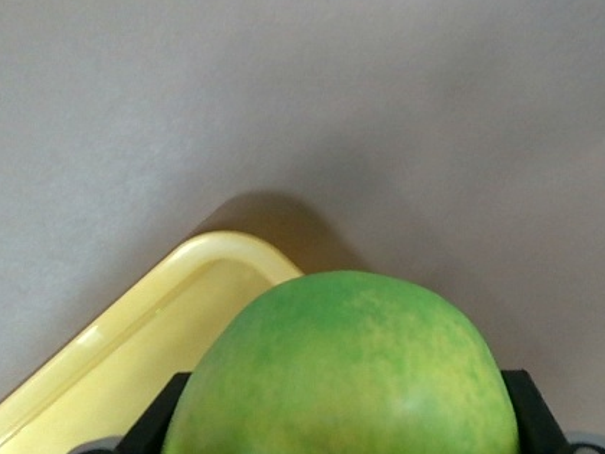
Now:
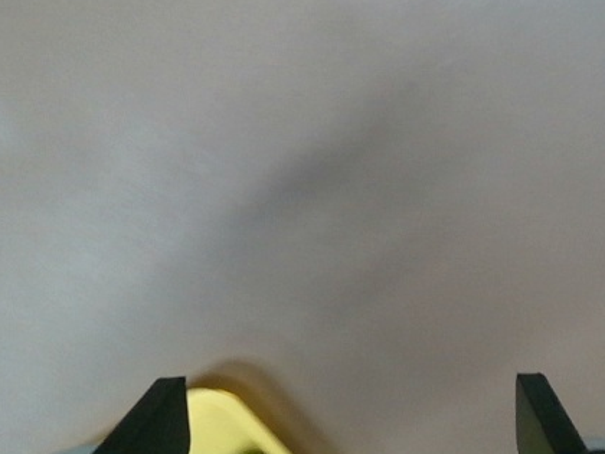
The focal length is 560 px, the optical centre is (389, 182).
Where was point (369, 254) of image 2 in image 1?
out of view
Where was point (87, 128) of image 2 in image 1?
out of view
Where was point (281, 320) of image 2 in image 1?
[324, 109]
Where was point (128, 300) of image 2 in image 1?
[55, 104]
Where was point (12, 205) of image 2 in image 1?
out of view
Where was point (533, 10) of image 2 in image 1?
out of view
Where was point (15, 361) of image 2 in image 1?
out of view
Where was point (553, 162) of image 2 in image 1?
out of view
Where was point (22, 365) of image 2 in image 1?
out of view
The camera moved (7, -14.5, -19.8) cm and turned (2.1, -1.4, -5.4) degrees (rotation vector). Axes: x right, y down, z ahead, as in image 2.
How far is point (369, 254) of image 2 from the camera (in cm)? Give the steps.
Same point in image 1: out of view, so can't triangulate
Depth ~ 44.6 cm
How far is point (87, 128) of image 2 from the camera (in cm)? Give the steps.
Same point in image 1: out of view, so can't triangulate
Depth ~ 43.0 cm
